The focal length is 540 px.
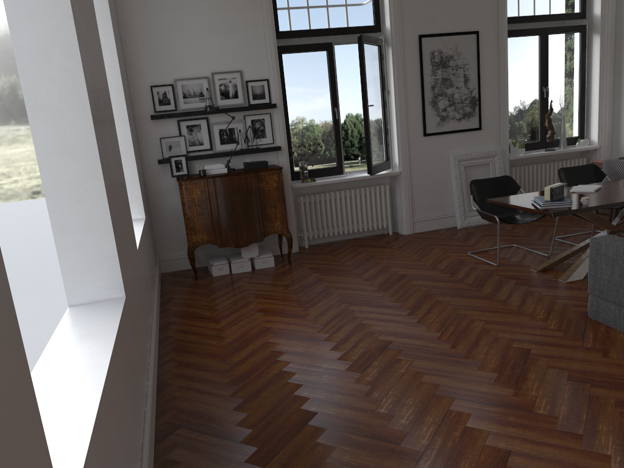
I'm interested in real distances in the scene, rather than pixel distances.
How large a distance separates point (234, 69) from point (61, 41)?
13.6ft

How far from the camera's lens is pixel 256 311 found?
5.17m

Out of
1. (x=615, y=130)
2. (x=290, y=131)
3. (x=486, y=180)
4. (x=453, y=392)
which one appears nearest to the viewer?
(x=453, y=392)

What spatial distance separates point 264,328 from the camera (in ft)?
15.4

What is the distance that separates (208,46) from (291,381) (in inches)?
177

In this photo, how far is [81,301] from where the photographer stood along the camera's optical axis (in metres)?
2.93

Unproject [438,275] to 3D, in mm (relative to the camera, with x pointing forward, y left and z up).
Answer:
(5697, -1333, -309)

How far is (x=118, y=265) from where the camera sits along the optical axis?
2946mm

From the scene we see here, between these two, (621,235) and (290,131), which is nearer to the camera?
(621,235)

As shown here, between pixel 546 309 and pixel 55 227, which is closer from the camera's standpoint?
pixel 55 227

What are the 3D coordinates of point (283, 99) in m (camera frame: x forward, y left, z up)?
(7.12, 0.37, 1.93)

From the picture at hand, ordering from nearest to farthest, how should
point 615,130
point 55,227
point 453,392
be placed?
point 55,227 → point 453,392 → point 615,130

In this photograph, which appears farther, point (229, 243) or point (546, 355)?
point (229, 243)

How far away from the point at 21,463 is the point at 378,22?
7.23 metres

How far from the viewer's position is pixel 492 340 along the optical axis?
4021 mm

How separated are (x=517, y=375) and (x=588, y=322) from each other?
3.55 ft

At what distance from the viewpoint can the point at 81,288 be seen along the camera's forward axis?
2.92 metres

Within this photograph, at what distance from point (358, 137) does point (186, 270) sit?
516 cm

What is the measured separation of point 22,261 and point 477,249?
854 cm

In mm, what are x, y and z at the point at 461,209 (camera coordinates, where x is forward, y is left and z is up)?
(7627, -2112, 506)

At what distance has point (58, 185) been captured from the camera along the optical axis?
2.79m

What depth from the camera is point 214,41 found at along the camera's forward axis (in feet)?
21.4

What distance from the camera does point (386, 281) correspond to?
5.67 metres
